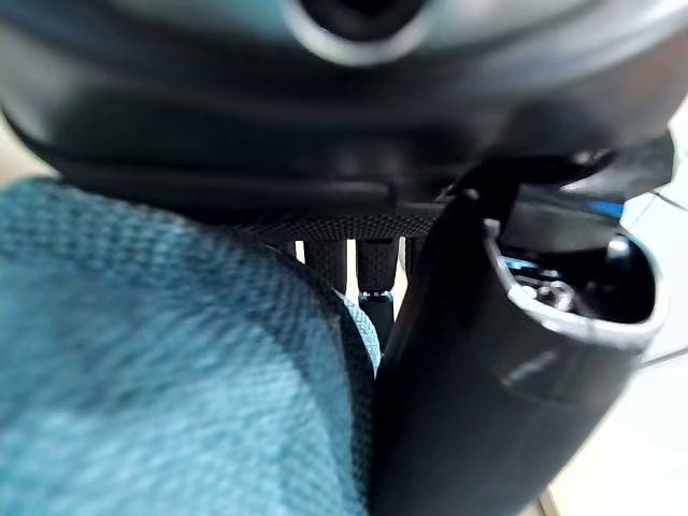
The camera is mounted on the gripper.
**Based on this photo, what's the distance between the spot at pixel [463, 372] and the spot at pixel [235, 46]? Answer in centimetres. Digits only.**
6.1

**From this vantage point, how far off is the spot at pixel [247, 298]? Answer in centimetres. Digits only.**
6.4

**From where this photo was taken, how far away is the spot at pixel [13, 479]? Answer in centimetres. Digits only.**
3.4

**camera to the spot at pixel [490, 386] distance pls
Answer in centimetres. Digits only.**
5.7

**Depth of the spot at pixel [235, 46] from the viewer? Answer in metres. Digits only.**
0.041

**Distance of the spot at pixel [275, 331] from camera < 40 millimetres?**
No

